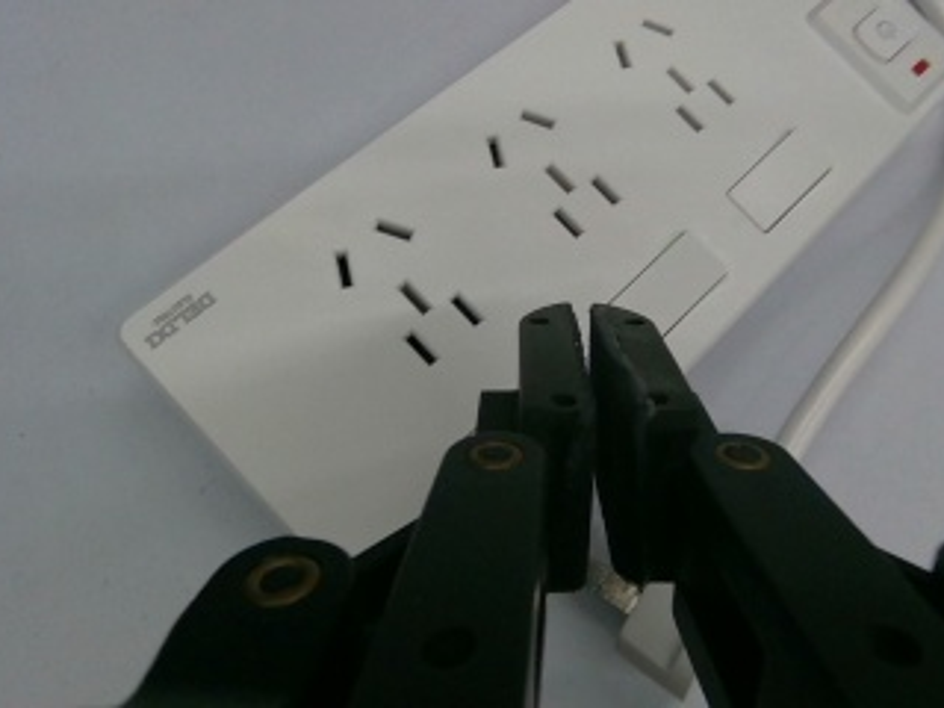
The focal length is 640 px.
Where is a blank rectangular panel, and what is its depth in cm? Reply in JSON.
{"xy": [668, 278], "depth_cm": 14.7}
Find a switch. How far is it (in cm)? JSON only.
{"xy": [880, 30], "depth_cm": 17.5}
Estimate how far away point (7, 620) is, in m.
0.130
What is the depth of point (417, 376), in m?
0.132
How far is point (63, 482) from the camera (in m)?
0.137
